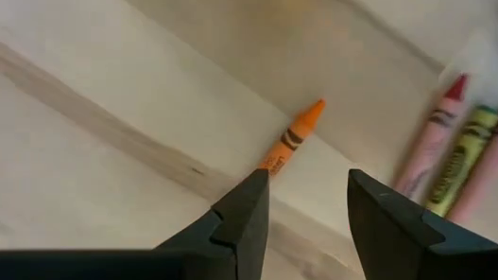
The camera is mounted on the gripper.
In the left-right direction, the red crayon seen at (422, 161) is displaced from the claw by 0.05 m right.
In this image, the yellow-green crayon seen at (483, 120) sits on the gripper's right.
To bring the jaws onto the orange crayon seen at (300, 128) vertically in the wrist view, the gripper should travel 0.01 m up.
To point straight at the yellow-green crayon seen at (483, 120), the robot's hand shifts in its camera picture up.
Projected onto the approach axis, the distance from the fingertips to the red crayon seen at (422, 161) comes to 0.03 m.
